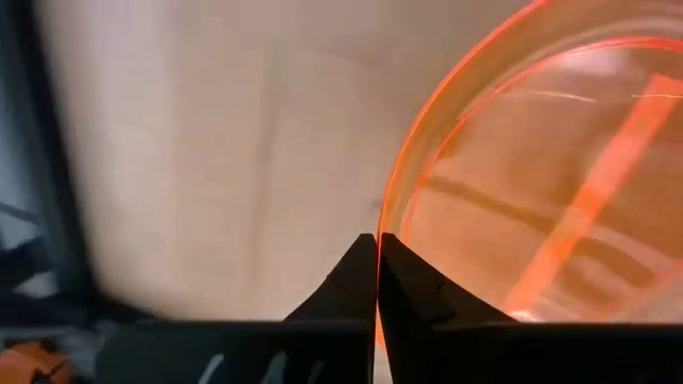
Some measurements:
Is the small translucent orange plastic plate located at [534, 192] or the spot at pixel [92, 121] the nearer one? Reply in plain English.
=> In this photo, of the small translucent orange plastic plate located at [534, 192] and the spot at pixel [92, 121], the one closer to the camera is the small translucent orange plastic plate located at [534, 192].
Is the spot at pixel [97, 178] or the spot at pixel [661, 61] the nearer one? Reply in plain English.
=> In this photo, of the spot at pixel [97, 178] and the spot at pixel [661, 61], the one closer to the camera is the spot at pixel [661, 61].
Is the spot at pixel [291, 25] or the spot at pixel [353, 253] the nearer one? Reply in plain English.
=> In this photo, of the spot at pixel [291, 25] and the spot at pixel [353, 253], the one closer to the camera is the spot at pixel [353, 253].
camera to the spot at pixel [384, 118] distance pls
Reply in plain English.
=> From the lens, the spot at pixel [384, 118] is about 150 mm away.
